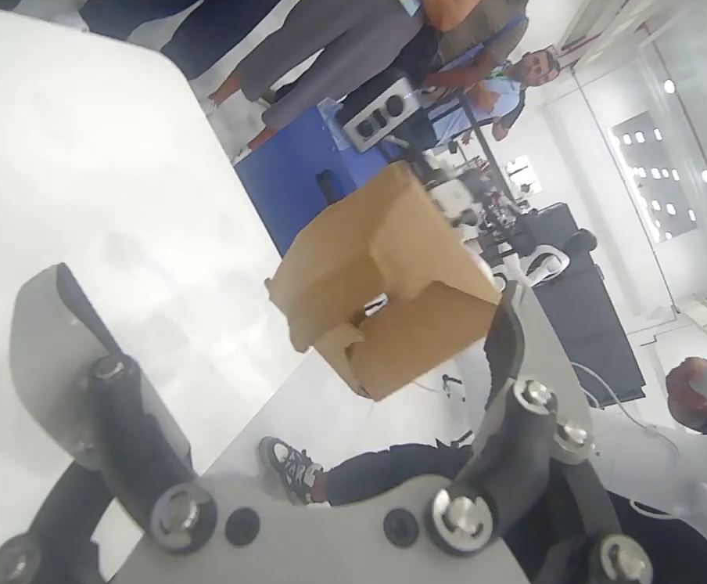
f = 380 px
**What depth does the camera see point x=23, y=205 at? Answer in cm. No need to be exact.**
From the lens, point x=23, y=205 is about 34 cm away.

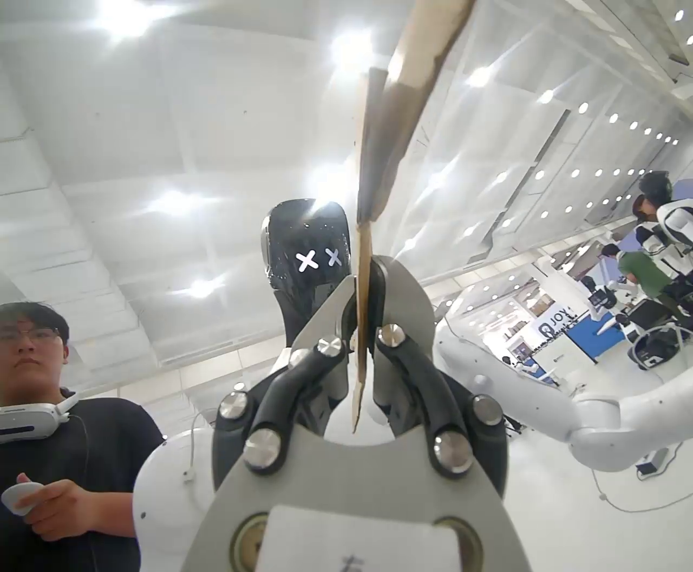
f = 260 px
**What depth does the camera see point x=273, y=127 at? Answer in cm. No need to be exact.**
From the lens, point x=273, y=127 is about 313 cm away.

